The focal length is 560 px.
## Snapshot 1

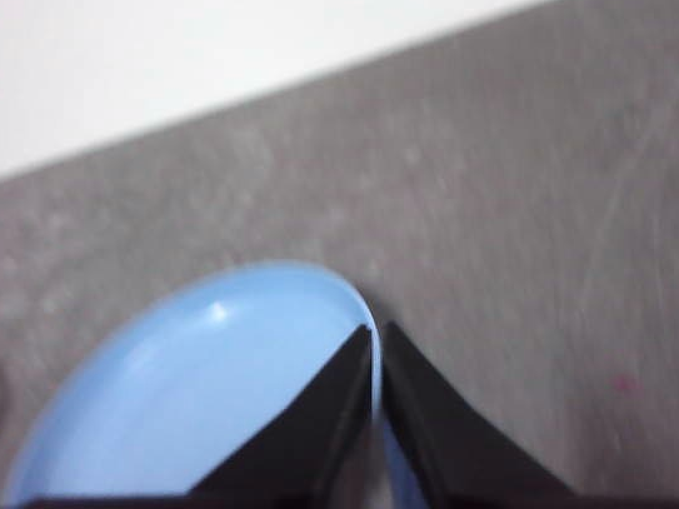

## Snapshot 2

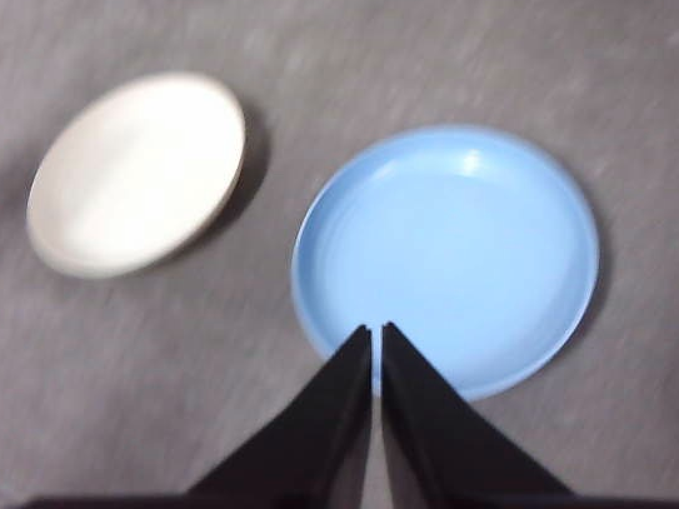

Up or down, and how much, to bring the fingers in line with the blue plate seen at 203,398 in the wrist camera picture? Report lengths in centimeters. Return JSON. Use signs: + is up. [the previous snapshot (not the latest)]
{"up_cm": -13.8}
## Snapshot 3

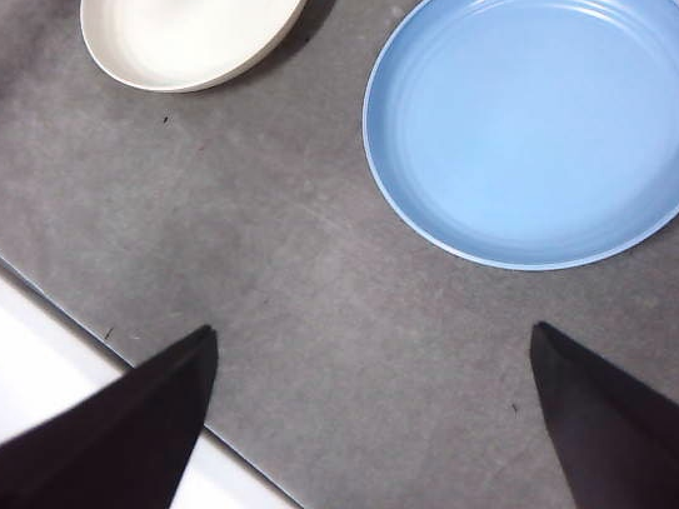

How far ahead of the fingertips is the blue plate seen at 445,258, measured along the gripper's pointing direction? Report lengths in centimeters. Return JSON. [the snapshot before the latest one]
{"estimate_cm": 24.8}
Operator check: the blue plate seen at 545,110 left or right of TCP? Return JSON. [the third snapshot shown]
{"estimate": "right"}
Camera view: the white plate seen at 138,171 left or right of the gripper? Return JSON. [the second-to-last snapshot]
{"estimate": "left"}
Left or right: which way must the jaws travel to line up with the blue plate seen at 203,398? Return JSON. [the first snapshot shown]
{"estimate": "left"}
